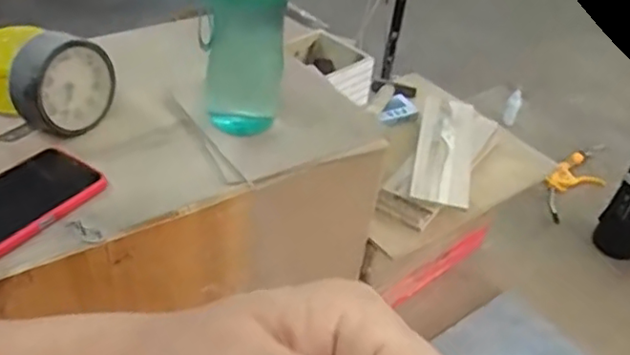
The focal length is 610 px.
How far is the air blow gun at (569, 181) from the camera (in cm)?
122.9
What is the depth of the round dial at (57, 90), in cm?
60.1
